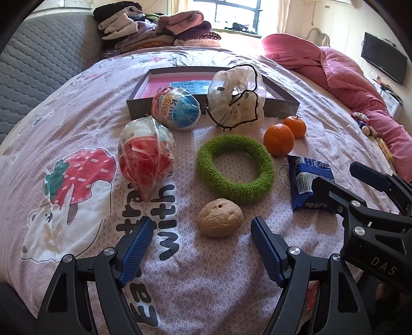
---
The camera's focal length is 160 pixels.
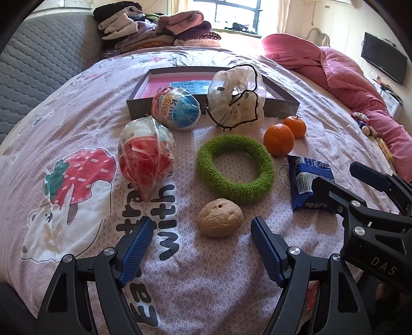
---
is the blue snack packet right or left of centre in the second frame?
right

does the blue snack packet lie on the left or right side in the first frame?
right

